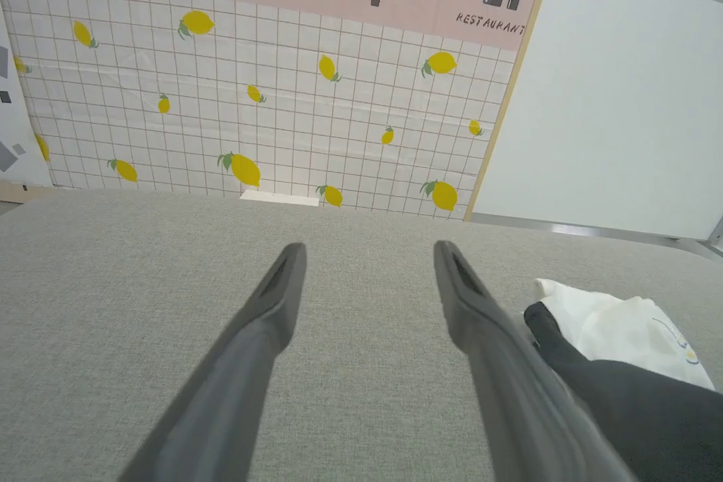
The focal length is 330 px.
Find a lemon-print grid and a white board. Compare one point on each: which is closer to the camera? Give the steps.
Lemon-print grid: pixel (307, 134), depth ≈ 90.3 cm
White board: pixel (646, 116), depth ≈ 103.5 cm
Depths: 90.3 < 103.5
Answer: lemon-print grid
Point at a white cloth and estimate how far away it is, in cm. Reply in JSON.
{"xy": [622, 330], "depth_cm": 26.5}
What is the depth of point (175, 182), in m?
0.971
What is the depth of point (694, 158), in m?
1.117
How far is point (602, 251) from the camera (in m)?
0.472
